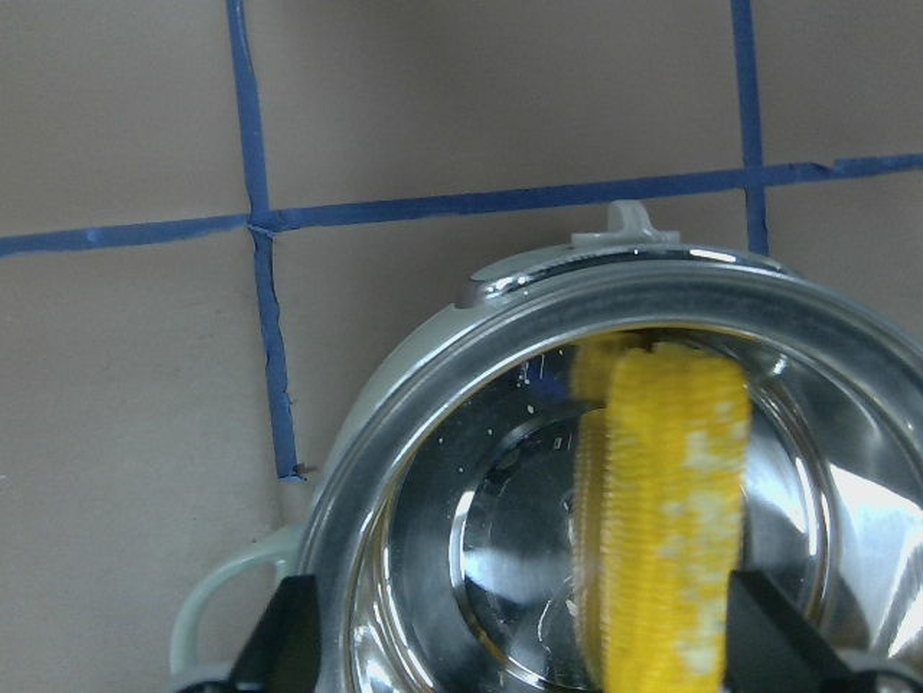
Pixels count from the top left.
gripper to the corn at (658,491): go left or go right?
Right.
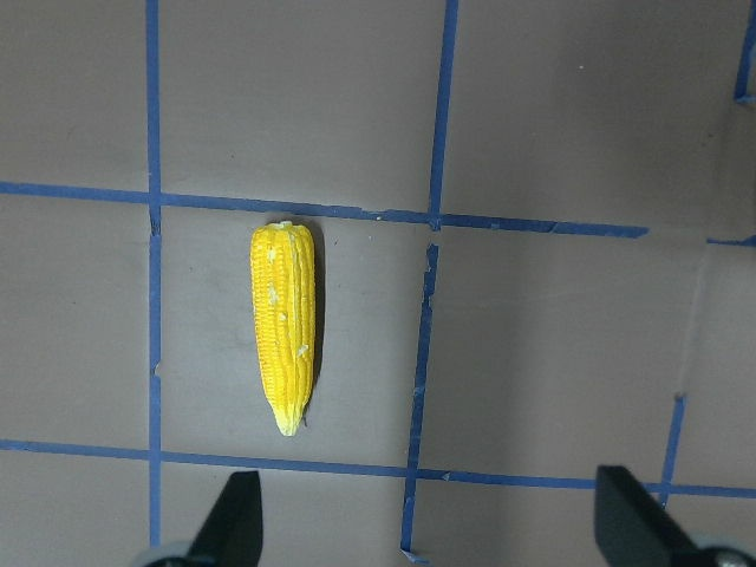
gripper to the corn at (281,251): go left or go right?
Left.
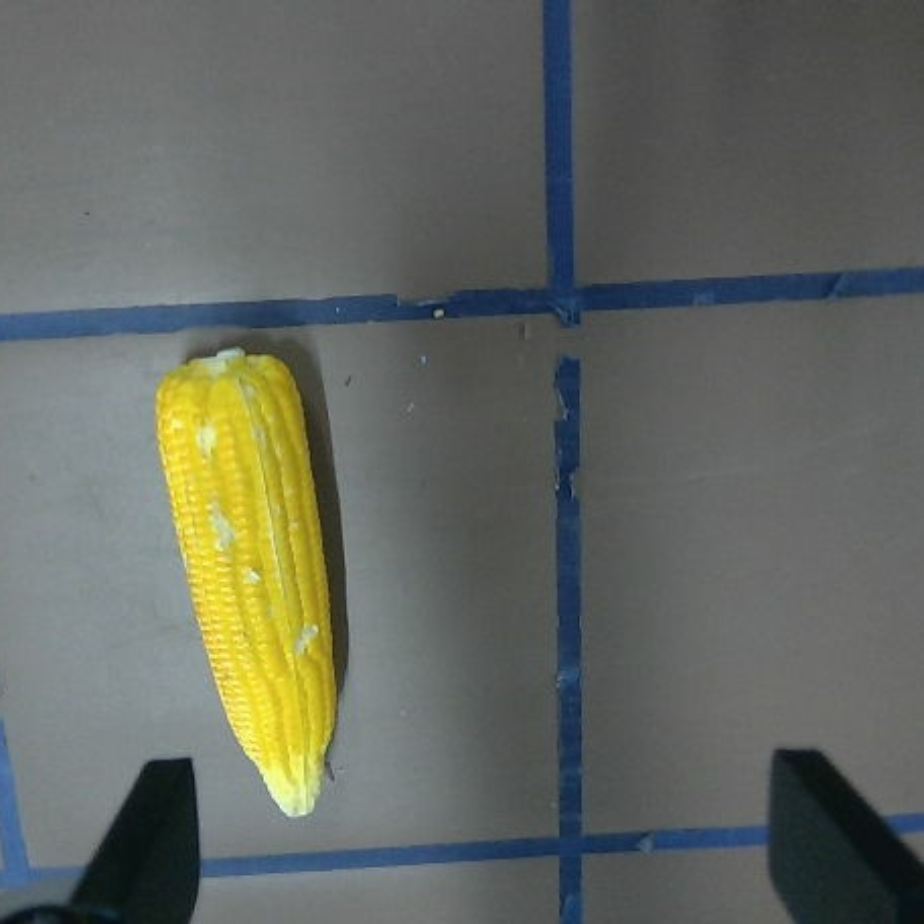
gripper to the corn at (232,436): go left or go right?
Left.
